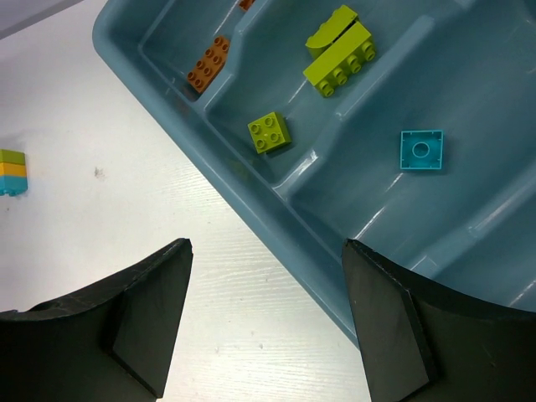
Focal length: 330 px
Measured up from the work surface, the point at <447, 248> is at 6.3 cm.
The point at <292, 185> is 5.4 cm above the work surface.
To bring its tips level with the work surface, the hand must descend 18.2 cm.
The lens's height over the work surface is 32.1 cm.
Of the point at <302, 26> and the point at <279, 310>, the point at <279, 310> is lower.
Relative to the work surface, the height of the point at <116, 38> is 8.2 cm.
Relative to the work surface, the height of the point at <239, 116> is 2.5 cm.
